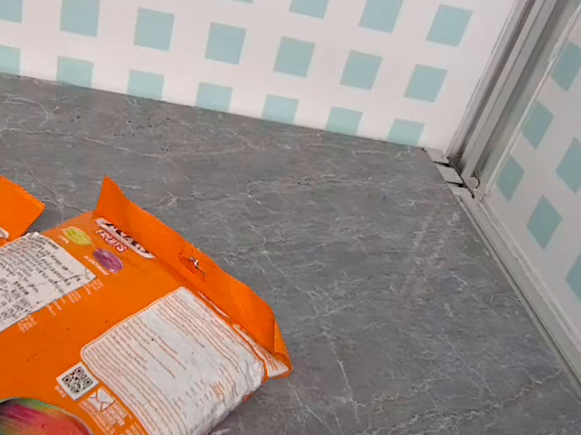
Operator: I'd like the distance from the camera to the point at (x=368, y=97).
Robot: around 551 millimeters
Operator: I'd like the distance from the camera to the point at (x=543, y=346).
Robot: around 375 millimeters
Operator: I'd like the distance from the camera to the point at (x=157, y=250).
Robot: around 305 millimeters
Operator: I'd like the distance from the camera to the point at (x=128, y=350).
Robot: around 247 millimeters
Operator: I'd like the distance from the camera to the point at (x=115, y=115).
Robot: around 433 millimeters
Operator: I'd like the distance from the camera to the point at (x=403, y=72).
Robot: around 543 millimeters
